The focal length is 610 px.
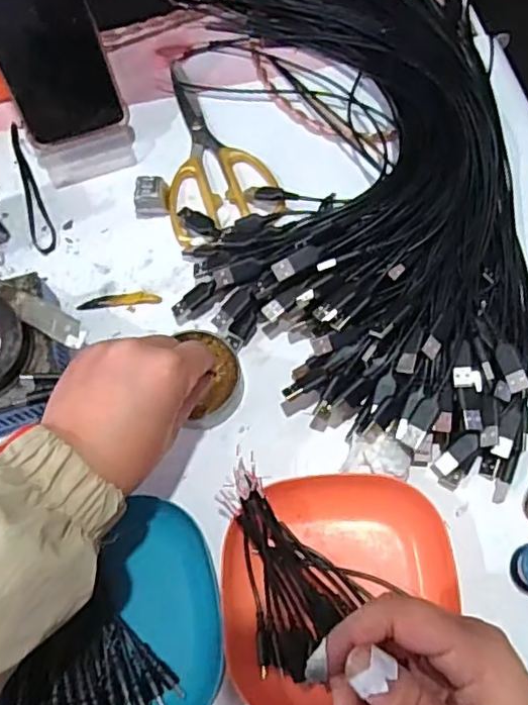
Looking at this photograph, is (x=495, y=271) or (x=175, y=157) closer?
(x=495, y=271)

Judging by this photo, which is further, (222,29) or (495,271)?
(222,29)

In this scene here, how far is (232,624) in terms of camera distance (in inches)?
14.20

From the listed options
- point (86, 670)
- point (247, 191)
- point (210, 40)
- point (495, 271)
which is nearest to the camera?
point (86, 670)

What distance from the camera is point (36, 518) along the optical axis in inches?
10.90

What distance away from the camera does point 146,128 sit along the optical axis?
52.2 cm

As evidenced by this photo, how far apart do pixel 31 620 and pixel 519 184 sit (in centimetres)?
43.9

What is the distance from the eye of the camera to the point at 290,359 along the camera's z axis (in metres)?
0.432

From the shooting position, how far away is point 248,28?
55.0 centimetres

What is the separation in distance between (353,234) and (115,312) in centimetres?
18.8

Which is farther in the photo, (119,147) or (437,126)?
(119,147)

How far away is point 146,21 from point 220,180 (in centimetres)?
18.6

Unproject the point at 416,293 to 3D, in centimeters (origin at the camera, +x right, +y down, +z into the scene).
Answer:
(10.5, -4.1, 41.6)

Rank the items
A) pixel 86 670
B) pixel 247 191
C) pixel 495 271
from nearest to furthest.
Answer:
pixel 86 670 < pixel 495 271 < pixel 247 191

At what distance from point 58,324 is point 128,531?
144 mm

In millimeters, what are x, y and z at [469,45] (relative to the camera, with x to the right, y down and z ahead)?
(177, -263, 521)

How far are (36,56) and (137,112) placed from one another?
0.092 m

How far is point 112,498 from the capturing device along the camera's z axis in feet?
1.016

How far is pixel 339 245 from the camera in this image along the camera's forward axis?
413 millimetres

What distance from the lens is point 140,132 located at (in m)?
0.521

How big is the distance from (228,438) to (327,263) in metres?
0.138

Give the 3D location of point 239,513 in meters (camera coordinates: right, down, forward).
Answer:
(-0.015, 0.099, 0.375)

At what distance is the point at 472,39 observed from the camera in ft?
1.720
